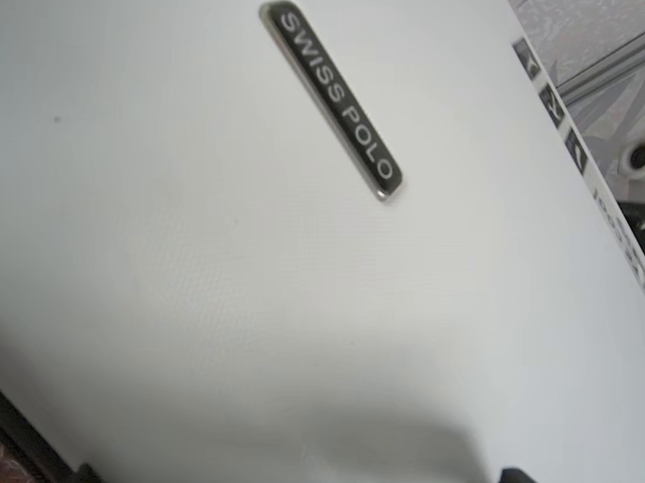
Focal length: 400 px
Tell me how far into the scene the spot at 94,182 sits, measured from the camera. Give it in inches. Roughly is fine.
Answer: 3
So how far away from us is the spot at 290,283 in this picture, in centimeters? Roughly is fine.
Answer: 9
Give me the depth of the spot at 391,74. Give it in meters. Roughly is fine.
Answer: 0.13
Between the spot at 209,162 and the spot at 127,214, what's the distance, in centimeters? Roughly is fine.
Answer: 2
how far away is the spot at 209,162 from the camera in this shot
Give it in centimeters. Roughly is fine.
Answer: 8
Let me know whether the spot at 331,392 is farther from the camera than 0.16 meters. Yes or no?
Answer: No
